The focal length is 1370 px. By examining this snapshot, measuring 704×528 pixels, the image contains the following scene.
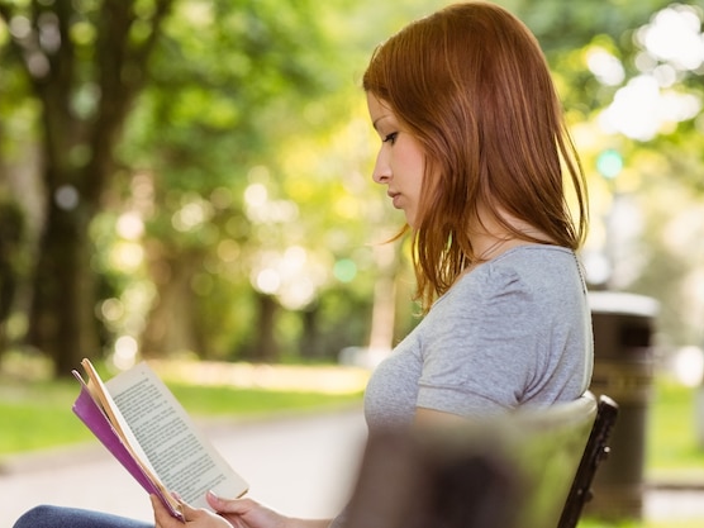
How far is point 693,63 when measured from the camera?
2488 centimetres

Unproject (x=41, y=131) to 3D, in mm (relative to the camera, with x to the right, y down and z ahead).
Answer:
(-5308, -2270, 23385)

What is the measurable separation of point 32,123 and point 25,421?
39.7ft

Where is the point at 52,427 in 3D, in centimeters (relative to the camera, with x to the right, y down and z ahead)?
(-317, 173, 1451)

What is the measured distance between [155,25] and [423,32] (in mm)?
18479

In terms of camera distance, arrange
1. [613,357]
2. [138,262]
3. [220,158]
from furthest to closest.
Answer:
[138,262]
[220,158]
[613,357]

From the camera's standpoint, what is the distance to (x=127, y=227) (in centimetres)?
3901

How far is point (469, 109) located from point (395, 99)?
0.15m

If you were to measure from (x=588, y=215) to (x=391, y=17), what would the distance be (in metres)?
32.0

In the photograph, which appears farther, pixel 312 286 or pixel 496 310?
pixel 312 286

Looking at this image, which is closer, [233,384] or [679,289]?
[233,384]

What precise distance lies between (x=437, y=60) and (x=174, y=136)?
27973 mm

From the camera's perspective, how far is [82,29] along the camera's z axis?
22.4 m

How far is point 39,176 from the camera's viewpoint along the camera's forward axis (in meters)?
31.0

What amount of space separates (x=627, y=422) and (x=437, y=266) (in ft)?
21.6

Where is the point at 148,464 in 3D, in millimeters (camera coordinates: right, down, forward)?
(-386, 380, 2598)

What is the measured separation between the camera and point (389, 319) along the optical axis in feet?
155

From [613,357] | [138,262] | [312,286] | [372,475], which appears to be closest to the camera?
[372,475]

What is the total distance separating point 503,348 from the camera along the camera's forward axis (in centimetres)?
222

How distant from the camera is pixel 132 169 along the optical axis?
35.0m

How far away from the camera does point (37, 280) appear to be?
21.9 m

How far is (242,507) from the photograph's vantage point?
2.83m

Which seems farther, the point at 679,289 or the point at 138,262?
the point at 679,289
